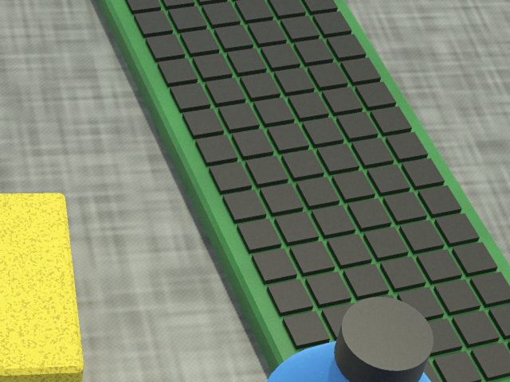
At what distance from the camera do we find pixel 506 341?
700 mm

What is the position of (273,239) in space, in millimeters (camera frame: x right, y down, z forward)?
(9, 23, 717)

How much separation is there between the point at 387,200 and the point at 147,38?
155 millimetres

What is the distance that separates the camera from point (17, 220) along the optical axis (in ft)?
2.26

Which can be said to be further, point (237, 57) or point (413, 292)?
point (237, 57)

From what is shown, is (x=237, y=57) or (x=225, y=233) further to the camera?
(x=237, y=57)

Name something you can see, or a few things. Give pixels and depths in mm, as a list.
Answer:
- keyboard (315, 176): 752 mm

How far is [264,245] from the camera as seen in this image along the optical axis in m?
0.71

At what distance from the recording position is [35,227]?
688 mm

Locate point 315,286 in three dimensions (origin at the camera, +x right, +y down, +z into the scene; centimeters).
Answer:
(2.7, 4.3, 70.1)

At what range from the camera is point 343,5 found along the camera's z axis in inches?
33.39

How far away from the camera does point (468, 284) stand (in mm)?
716

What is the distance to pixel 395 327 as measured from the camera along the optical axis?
1.641 feet

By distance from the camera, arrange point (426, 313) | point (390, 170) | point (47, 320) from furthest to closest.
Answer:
point (390, 170) → point (426, 313) → point (47, 320)

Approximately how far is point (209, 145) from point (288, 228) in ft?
0.20

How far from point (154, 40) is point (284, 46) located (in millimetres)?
68

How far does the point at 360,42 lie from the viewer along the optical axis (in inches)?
32.63

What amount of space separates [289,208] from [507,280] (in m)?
0.11
